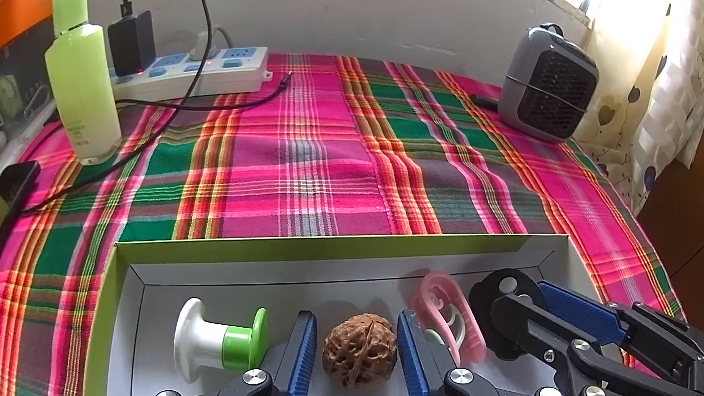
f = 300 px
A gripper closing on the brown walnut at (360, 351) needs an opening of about 2.8 cm.
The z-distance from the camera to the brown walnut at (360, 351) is 10.1 cm.
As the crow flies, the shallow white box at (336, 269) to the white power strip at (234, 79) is 22.0 cm.
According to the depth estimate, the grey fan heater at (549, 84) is 25.0 cm from the camera.
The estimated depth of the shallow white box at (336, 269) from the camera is 13.8 cm.
